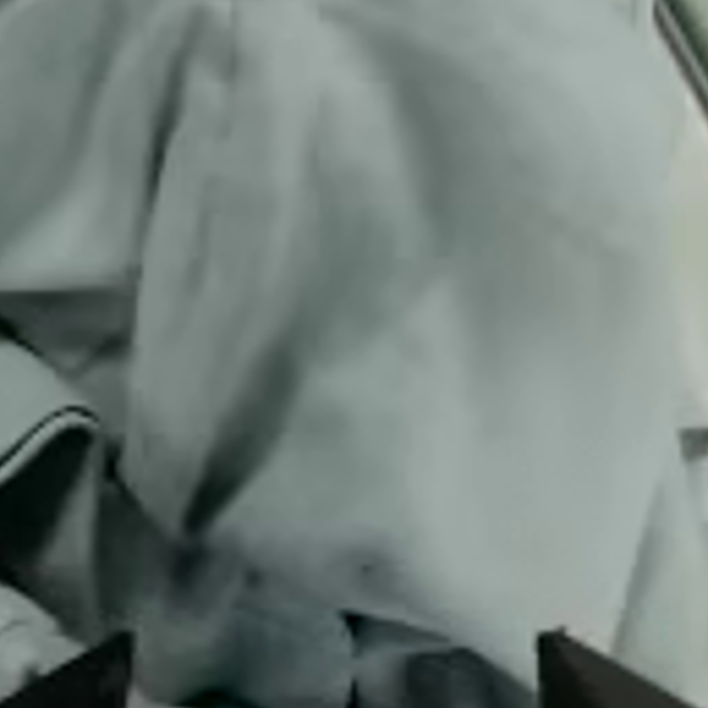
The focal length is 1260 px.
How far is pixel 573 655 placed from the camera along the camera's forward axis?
182mm

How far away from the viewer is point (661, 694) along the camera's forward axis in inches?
6.54

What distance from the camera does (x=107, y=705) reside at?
17.2cm

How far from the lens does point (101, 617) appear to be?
0.275 meters

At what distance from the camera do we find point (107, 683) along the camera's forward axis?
0.172 metres

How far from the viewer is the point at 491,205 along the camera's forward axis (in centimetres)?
27.6

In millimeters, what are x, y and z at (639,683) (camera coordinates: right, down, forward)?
(39, 45, 171)

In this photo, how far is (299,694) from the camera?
27.2 cm

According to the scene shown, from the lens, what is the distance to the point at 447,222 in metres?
0.275

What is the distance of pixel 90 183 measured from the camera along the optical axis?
278mm

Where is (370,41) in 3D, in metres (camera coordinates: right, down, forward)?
(0.003, -0.067, 0.274)

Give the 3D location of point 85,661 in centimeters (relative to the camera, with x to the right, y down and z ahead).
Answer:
(-3.8, 4.3, 17.4)
